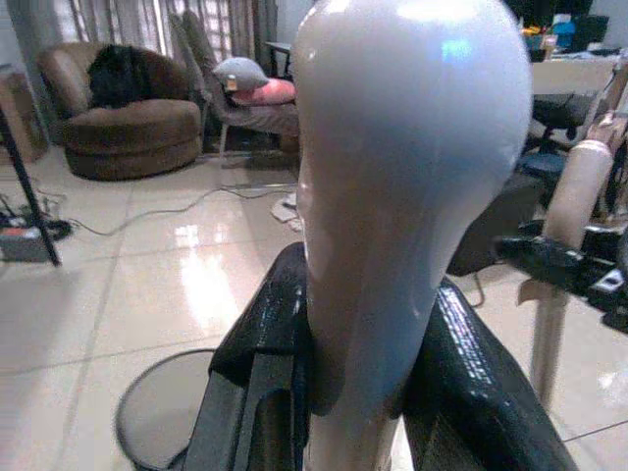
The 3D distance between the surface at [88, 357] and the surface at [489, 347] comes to 1160 millimeters.
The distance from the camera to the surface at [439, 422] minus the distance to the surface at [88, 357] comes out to -946 millimeters.
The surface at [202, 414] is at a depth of 58 millimeters.
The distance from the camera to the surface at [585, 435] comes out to 892 millimeters.
